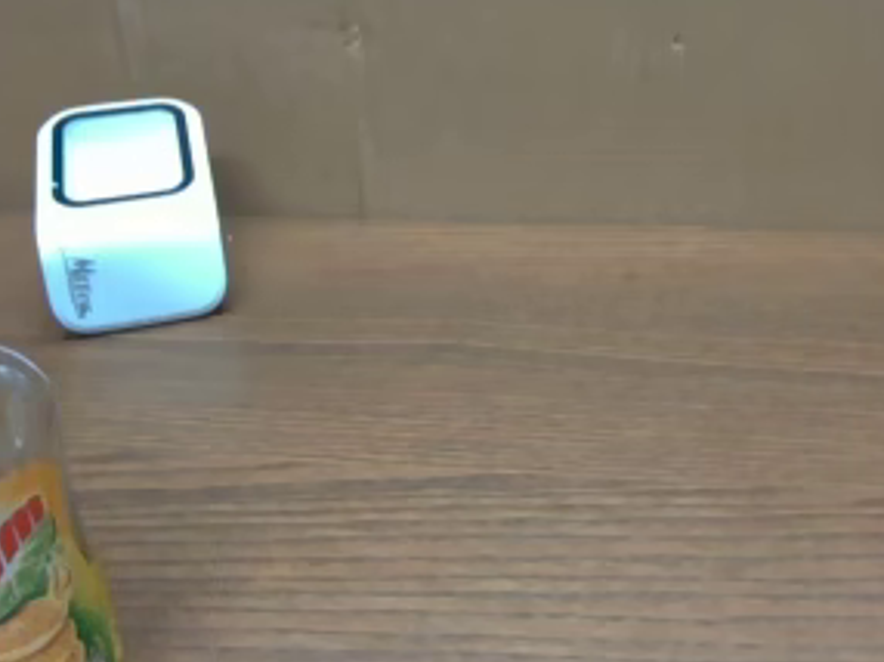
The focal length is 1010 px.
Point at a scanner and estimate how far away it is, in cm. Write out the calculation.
Pixel: (128, 218)
Edges: (36, 228), (214, 201)
Span in pixels = √((214 − 36)² + (228 − 201)²) = 180 px
Real span ≈ 8.8 cm
Distance = focal length × real span ÷ span in pixels = 1010 × 8.8 ÷ 180 = 49.4 cm
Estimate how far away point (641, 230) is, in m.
0.624
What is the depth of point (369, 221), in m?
0.651
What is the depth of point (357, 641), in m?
0.332
